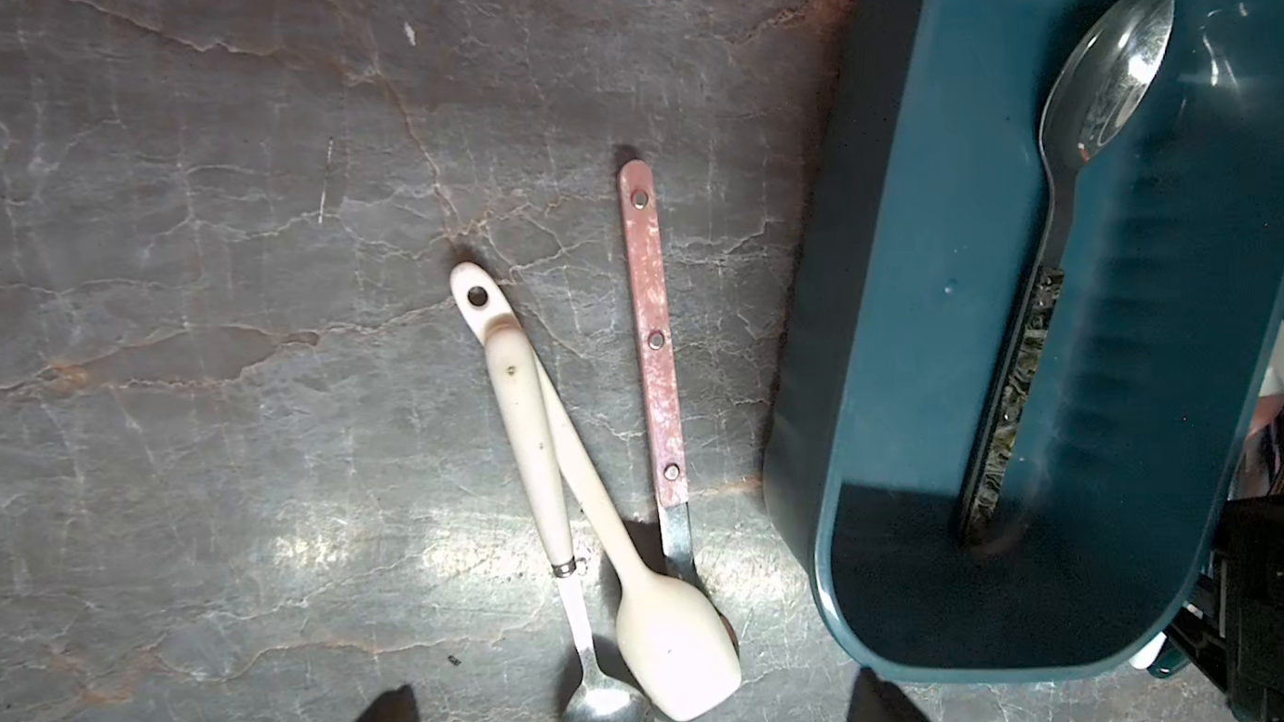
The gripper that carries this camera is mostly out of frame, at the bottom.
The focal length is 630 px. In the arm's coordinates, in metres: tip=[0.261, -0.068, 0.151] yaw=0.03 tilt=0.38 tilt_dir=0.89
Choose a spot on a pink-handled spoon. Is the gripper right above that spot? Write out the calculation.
Pink-handled spoon: at (650, 329)
Where the gripper would land: (546, 454)
Error right in the picture: about 0.038 m
Error up in the picture: about 0.038 m
Picture right, in the arm's axes = (cos(yaw), sin(yaw)) = (cos(0.03), sin(0.03)) = (1.000, 0.030)
Picture up, in the arm's axes = (-sin(yaw), cos(yaw)) = (-0.030, 1.000)
Move = error right * picture right + error up * picture up = 0.038 * (1.000, 0.030) + 0.038 * (-0.030, 1.000) = (0.037, 0.039) m
New position = tip + move = (0.261, -0.068) + (0.037, 0.039) = (0.298, -0.029) m
Length of the move = sqrt(0.037^2 + 0.039^2) = 0.054 m
Lined up (within 0.02 m)? 0.054 >= 0.02, so no
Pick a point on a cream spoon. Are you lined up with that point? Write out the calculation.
Cream spoon: at (674, 646)
Where the gripper would land: (546, 454)
Error right in the picture: about 0.042 m
Error up in the picture: about -0.068 m
Picture right, in the arm's axes = (cos(yaw), sin(yaw)) = (cos(0.03), sin(0.03)) = (1.000, 0.030)
Picture up, in the arm's axes = (-sin(yaw), cos(yaw)) = (-0.030, 1.000)
Move = error right * picture right + error up * picture up = 0.042 * (1.000, 0.030) + (-0.068) * (-0.030, 1.000) = (0.044, -0.067) m
New position = tip + move = (0.261, -0.068) + (0.044, -0.067) = (0.305, -0.135) m
Length of the move = sqrt(0.044^2 + (-0.067)^2) = 0.080 m
Lined up (within 0.02 m)? 0.080 >= 0.02, so no
